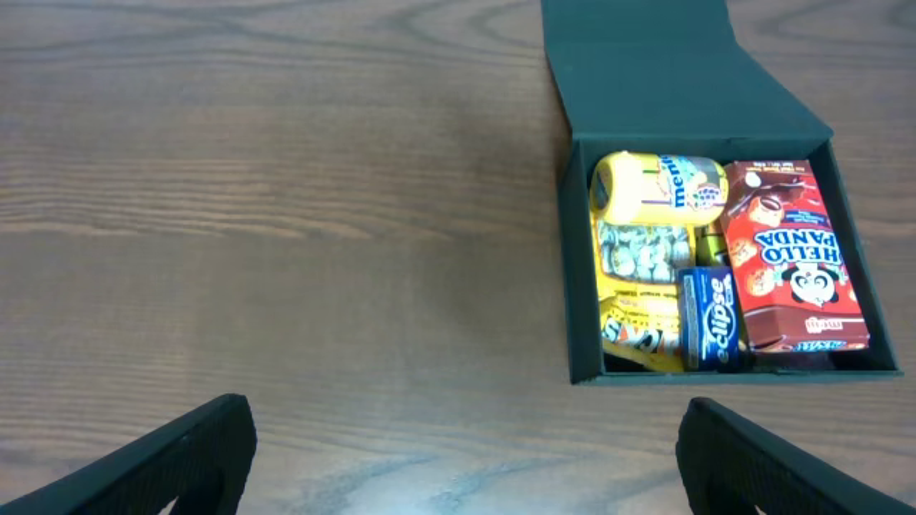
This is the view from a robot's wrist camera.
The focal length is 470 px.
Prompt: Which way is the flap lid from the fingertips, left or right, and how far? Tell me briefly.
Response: Something like 18.2 centimeters right.

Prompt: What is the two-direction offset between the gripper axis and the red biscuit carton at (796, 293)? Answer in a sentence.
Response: It's 22.8 centimeters right and 8.7 centimeters down in the gripper's frame.

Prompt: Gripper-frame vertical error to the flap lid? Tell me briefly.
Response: 3.4 centimeters up in the wrist view.

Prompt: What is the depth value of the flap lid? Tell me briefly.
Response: About 42.5 centimeters from the camera.

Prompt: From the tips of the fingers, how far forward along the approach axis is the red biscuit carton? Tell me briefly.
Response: 20.1 centimeters along the approach axis.

